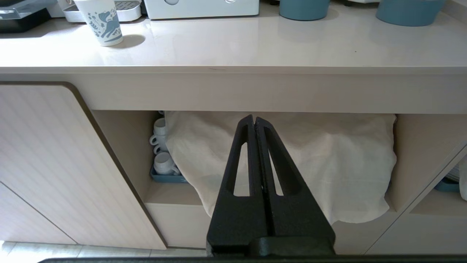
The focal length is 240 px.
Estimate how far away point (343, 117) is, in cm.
72.9
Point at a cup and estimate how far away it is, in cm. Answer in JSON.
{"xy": [97, 10], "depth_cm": 45.9}
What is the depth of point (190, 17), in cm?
61.8
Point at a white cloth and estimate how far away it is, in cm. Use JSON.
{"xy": [338, 144], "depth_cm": 69.1}
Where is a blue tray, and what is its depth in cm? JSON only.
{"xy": [162, 178], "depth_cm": 83.8}
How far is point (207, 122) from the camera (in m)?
0.780
